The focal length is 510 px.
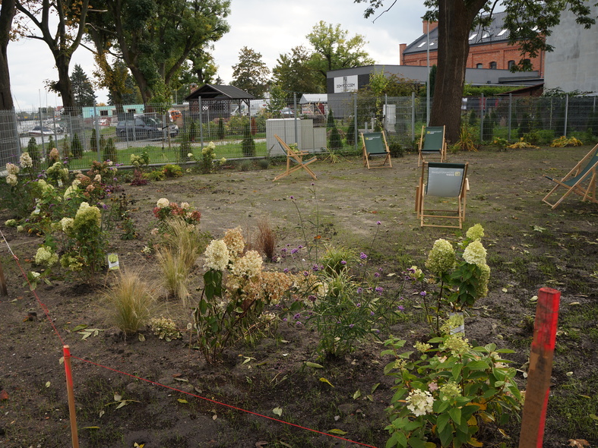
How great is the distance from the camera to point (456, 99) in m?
17.2

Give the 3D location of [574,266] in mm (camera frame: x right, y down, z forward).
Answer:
(2854, 446, 5296)

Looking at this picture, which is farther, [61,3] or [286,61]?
[286,61]

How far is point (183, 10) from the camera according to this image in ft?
119

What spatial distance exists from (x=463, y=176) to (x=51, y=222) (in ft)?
17.9

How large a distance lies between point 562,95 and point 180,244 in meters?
20.5

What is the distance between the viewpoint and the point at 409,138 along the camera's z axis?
18.4m

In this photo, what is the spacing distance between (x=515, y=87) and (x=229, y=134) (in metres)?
29.4

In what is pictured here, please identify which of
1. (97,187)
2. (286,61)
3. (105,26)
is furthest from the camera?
(286,61)

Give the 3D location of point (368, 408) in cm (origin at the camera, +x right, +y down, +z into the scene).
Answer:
(40, 105, 292)

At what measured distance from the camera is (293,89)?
63.2 metres

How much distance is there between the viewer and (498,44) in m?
51.2

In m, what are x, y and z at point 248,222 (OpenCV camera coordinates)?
(-0.75, -0.03, 7.59)

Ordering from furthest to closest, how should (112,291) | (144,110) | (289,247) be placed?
(144,110)
(289,247)
(112,291)

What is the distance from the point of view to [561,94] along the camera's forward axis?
21.8 metres

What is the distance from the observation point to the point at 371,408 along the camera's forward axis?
2.92 meters

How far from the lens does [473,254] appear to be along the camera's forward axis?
9.90 feet

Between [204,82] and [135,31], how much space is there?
1009 inches

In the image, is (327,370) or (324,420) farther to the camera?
(327,370)

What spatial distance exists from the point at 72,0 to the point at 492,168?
20473mm

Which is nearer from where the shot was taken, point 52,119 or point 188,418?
point 188,418

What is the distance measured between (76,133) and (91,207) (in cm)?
1323

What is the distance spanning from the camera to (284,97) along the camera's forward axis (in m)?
36.0
